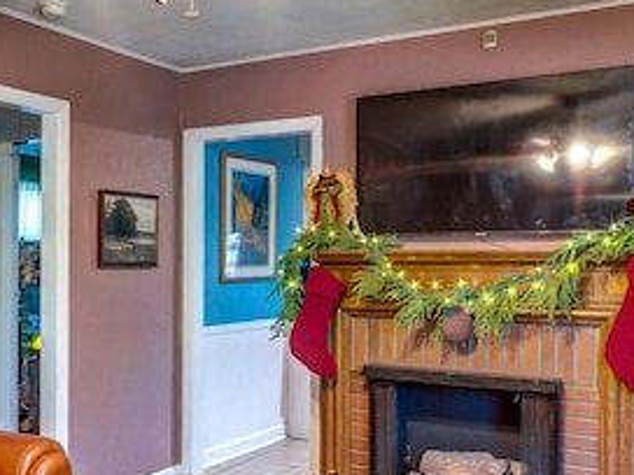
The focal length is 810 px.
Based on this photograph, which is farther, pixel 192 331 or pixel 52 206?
pixel 192 331

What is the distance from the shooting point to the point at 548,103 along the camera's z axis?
3.89m

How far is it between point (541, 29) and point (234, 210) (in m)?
2.28

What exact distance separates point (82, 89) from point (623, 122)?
8.21ft

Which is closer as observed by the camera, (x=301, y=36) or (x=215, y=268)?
(x=301, y=36)

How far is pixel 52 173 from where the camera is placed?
3870 mm

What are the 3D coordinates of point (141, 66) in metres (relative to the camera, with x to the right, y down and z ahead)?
(-0.99, -0.97, 4.46)

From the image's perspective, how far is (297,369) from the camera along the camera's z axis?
19.5ft

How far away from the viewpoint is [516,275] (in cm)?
367

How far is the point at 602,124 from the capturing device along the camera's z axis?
3.78 metres

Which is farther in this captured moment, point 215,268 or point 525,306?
point 215,268

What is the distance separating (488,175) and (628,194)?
0.59 m

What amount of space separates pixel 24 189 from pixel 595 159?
3055 mm

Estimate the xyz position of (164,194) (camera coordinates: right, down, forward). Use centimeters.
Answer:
(-89, -25, 465)

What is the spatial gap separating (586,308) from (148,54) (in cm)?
255

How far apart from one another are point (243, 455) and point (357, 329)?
1754 mm

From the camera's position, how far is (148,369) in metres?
4.50

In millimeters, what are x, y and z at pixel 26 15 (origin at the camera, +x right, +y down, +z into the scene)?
(-1347, -1039, 3603)

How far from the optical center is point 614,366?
136 inches

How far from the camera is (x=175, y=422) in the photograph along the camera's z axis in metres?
4.74

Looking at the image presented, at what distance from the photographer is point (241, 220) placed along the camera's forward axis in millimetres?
5508
